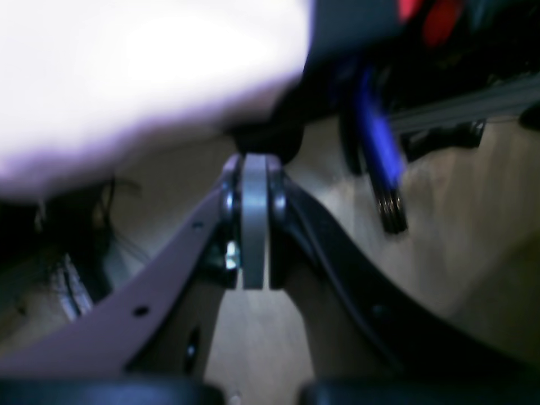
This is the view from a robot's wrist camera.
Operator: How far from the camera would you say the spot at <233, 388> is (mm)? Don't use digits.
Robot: Nine hundred seventy-seven millimetres.
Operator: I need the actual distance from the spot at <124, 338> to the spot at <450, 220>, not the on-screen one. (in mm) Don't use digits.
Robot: One thousand three hundred seventy-two millimetres.
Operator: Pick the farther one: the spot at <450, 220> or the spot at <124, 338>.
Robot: The spot at <450, 220>.
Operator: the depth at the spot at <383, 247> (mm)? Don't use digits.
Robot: One thousand one hundred sixteen millimetres.
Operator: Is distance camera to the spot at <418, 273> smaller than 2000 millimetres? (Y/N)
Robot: Y.
